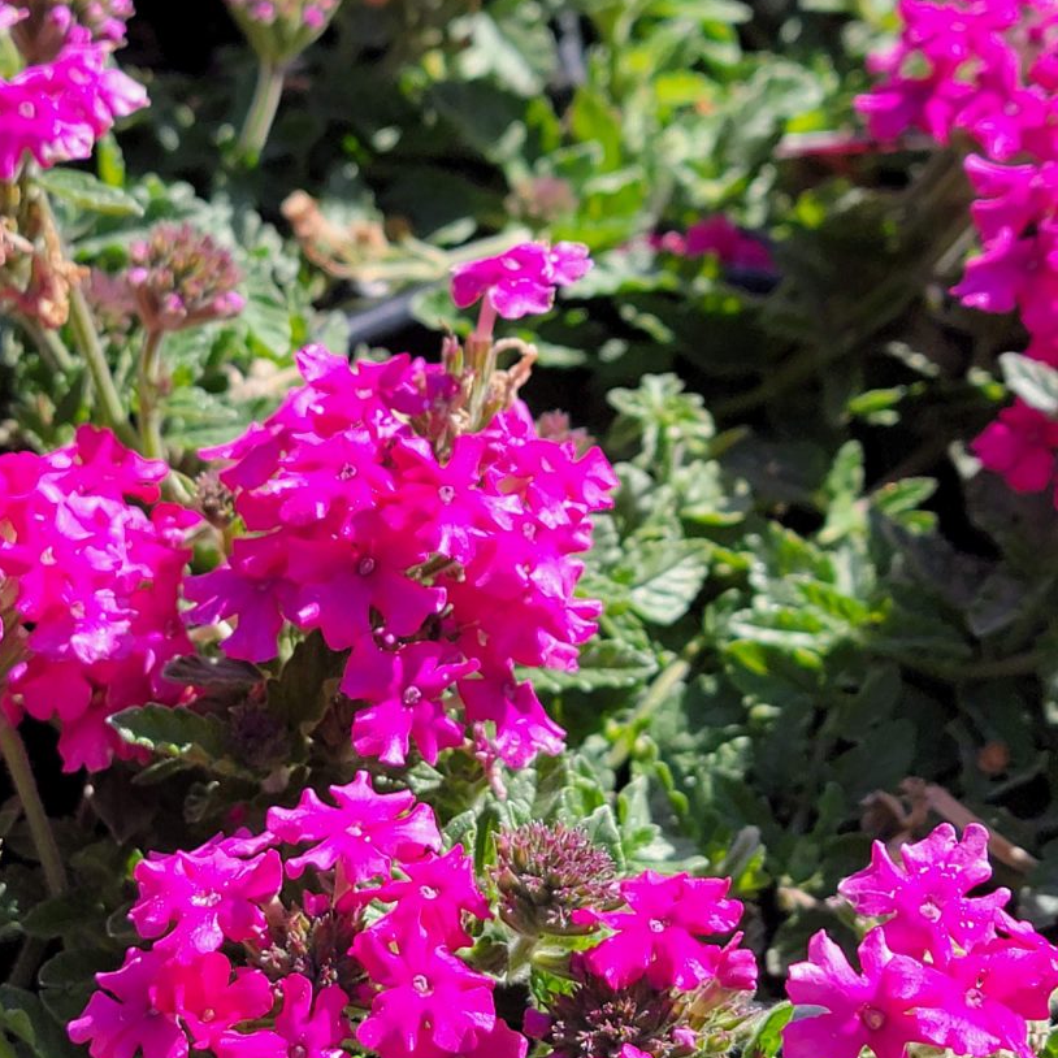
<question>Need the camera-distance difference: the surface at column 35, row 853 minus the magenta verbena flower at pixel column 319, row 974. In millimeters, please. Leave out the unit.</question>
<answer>85</answer>
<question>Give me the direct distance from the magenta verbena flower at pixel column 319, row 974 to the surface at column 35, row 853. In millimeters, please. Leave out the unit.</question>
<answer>96</answer>
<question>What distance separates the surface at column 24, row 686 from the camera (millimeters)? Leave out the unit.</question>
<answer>413</answer>
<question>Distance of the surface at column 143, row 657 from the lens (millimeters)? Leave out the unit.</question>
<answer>416</answer>
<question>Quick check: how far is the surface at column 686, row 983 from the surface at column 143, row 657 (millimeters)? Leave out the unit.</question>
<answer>97</answer>
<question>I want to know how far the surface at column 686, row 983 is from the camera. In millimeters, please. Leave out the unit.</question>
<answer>362</answer>
